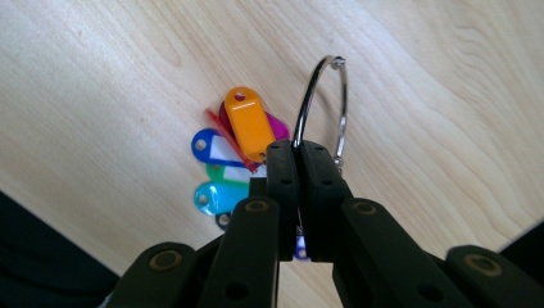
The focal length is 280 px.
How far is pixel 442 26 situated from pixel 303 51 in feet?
0.30

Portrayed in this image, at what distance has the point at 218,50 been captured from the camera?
164 mm

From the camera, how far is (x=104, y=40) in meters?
0.15

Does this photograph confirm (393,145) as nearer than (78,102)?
No

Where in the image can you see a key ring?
(326, 102)

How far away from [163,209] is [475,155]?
230mm

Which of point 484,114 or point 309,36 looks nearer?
point 309,36

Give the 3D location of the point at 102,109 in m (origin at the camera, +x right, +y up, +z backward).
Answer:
(-0.101, 0.026, -0.165)

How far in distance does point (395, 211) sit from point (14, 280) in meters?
0.28

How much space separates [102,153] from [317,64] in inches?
5.70

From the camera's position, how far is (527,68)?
0.630ft

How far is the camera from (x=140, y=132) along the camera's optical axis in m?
0.17

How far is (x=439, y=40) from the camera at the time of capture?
0.18 meters

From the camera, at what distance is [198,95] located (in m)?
0.17

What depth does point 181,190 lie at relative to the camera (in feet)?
0.61

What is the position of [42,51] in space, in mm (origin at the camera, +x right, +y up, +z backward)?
(-126, 56, -153)

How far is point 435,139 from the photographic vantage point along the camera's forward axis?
19.9cm

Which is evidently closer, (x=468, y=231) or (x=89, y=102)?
(x=89, y=102)
